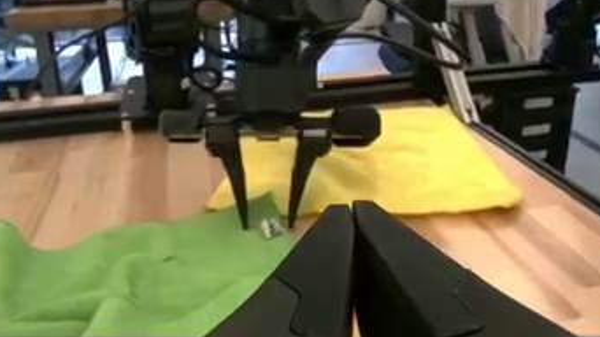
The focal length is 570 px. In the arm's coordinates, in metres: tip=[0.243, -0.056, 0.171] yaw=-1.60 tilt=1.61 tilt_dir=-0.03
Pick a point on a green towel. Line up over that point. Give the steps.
Green towel: at (155, 279)
Where the gripper would land: below the picture
Gap right in the picture ≈ -0.120 m
Gap up in the picture ≈ 0.259 m
Picture right, in the arm's axes = (cos(yaw), sin(yaw)) = (cos(-1.60), sin(-1.60)) = (-0.029, -1.000)
Picture up, in the arm's axes = (-sin(yaw), cos(yaw)) = (1.000, -0.029)
Move = gap right × picture right + gap up × picture up = -0.120 × (-0.029, -1.000) + 0.259 × (1.000, -0.029) = (0.262, 0.112) m
Target = tip + move = (0.243, -0.056) + (0.262, 0.112) = (0.505, 0.056) m
Length of the move = √(0.262² + 0.112²) = 0.285 m
Lined up before the move (within 0.02 m)? 0.285 ≥ 0.02, so no
